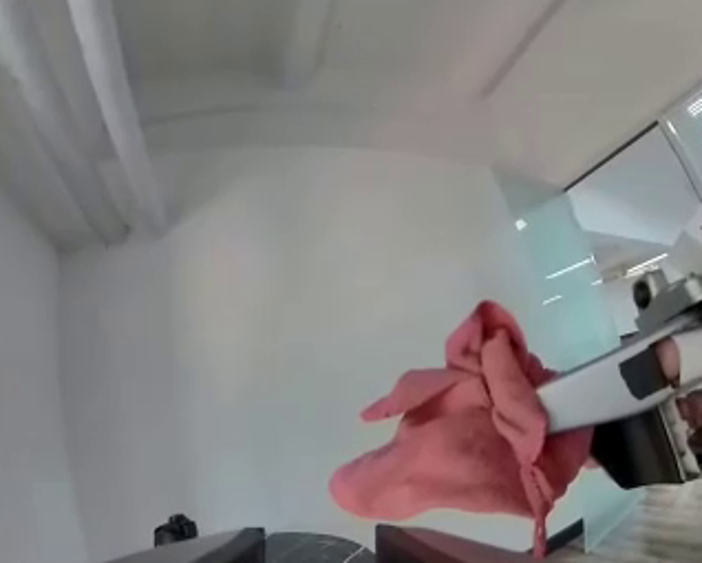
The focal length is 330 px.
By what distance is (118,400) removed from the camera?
1.089 m

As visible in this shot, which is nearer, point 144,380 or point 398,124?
point 144,380

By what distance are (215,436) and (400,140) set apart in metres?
2.034

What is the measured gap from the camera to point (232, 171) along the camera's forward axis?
1733 mm

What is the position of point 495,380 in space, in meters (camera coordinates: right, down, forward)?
(0.072, 0.046, 0.153)

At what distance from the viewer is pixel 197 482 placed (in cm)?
103.4

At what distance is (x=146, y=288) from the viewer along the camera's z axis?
1.333m

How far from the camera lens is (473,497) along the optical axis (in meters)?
0.139

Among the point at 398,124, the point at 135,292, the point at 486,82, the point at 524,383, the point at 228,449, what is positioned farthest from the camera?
the point at 486,82

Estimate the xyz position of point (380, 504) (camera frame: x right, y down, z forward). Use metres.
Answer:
(0.019, 0.122, 0.158)

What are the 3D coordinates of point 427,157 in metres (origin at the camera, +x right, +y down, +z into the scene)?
(0.487, -0.802, 2.166)

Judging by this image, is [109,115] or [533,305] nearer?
[109,115]

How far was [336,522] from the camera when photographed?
3.604 feet

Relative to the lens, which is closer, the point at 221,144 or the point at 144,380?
the point at 144,380

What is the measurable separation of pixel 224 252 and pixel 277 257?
0.808 ft

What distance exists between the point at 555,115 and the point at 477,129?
2.101 feet

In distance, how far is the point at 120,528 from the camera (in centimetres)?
86.3

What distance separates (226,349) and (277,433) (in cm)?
41.0

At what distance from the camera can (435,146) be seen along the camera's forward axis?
2254 millimetres

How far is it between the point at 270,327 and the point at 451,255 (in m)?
1.059

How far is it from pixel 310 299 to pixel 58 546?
1423 millimetres

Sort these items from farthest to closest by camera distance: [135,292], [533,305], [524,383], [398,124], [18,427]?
[398,124]
[533,305]
[135,292]
[18,427]
[524,383]

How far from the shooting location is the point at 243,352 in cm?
131.5
